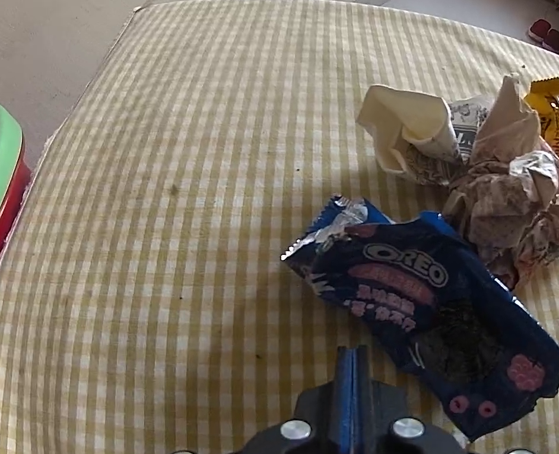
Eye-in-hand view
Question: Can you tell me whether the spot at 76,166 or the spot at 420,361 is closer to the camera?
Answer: spot at 420,361

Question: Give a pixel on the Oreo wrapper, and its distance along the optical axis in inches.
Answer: 434,309, 5 in

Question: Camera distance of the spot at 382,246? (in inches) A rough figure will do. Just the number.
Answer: 5

